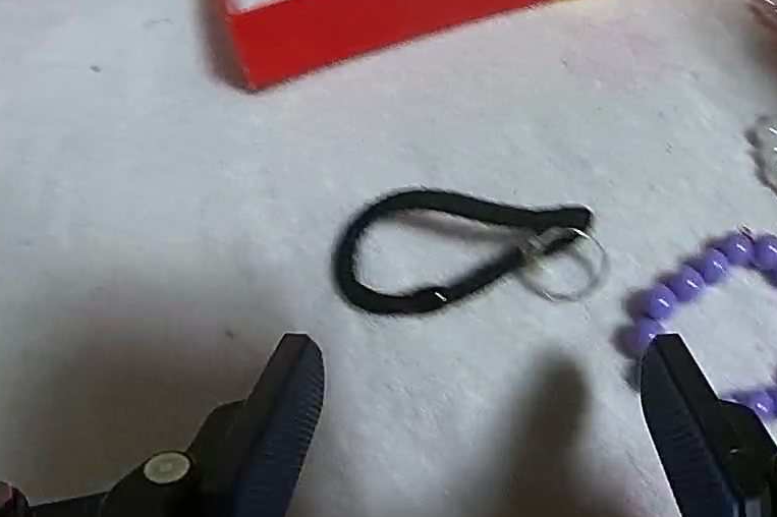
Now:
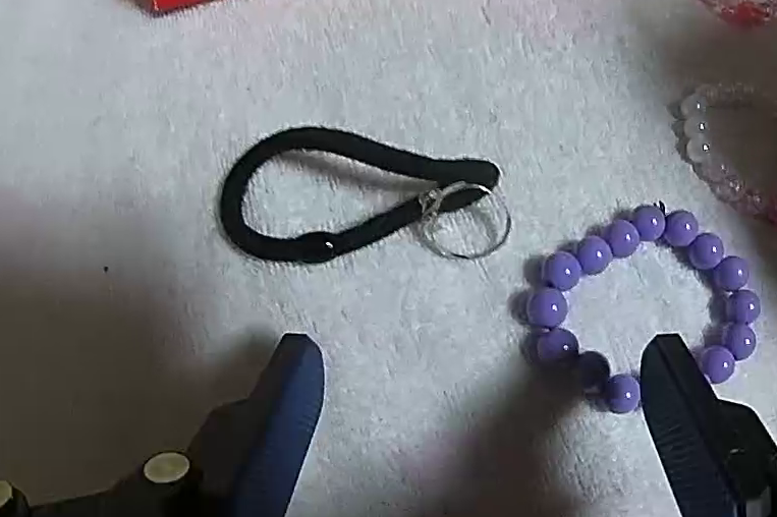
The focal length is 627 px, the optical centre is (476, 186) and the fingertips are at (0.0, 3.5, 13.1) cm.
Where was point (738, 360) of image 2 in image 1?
out of view
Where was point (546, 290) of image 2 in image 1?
[645, 322]
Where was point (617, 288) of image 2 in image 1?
[711, 314]
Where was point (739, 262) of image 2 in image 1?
out of view
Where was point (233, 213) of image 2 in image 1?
[347, 273]
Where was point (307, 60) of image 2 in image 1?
[402, 125]
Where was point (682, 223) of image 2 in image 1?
[768, 246]
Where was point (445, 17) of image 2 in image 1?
[528, 72]
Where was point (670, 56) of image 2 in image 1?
[743, 85]
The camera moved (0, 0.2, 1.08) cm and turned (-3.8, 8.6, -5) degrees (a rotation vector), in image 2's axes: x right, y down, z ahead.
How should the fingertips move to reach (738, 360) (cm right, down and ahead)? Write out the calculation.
In image 1: out of view, so can't triangulate
Depth by eye ≈ 14.7 cm
Right of the camera ≈ 6.8 cm
Down from the camera ≈ 4.5 cm
From the fingertips = (right, down, depth) - fingertips = (6.8, 4.5, 14.7) - (0.0, 3.5, 13.1) = (6.8, 1.0, 1.6) cm
Between the fingers? no
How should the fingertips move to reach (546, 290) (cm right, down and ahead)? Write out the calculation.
In image 1: (645, 322)
Lens distortion: too large to triangulate
Depth by eye ≈ 14.3 cm
Right of the camera = (x - centre x) * depth / focal length = (546 - 476) * 14.3 / 627 = 1.6 cm
Down from the camera = (y - centre y) * depth / focal length = (290 - 186) * 14.3 / 627 = 2.4 cm
From the fingertips = (right, down, depth) - fingertips = (1.6, 2.4, 14.3) - (0.0, 3.5, 13.1) = (1.6, -1.1, 1.2) cm
Between the fingers? maybe
